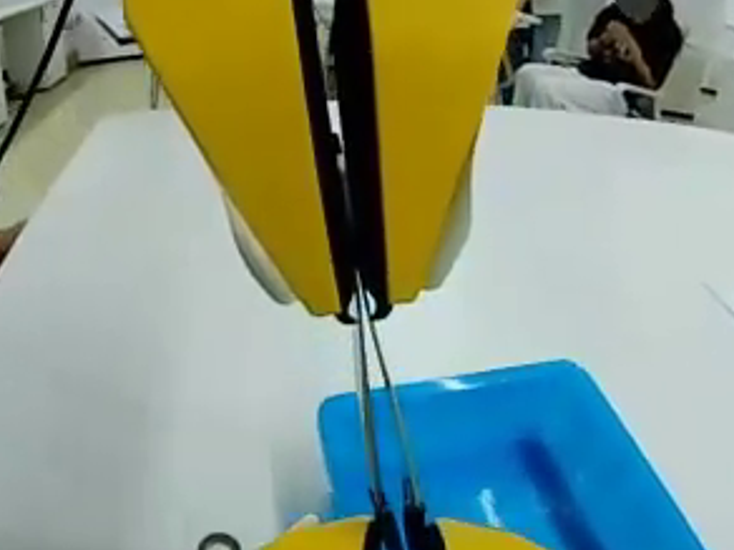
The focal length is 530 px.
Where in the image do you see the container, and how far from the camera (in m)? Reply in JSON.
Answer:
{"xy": [607, 521], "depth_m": 0.194}

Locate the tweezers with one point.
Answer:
(383, 420)

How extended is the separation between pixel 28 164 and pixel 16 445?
2713mm

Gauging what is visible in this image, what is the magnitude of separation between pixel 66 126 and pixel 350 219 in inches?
133.63

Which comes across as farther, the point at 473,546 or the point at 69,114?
the point at 69,114

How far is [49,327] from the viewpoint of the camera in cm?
30.1

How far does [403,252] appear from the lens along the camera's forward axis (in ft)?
0.21

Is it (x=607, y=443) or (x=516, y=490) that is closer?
(x=607, y=443)

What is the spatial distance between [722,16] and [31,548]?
5043mm

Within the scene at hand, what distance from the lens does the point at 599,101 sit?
1.89m

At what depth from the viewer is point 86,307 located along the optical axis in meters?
0.32

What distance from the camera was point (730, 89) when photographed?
249.8 centimetres

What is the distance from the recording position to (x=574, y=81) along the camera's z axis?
1.95 metres

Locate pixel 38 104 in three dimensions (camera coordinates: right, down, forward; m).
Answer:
(-2.427, -1.246, 3.229)

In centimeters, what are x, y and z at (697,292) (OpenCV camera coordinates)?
(26.8, 1.4, 37.4)

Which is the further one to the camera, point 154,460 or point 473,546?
point 154,460

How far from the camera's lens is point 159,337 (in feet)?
0.99

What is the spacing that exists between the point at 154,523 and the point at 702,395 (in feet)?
1.03

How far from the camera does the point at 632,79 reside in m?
1.99
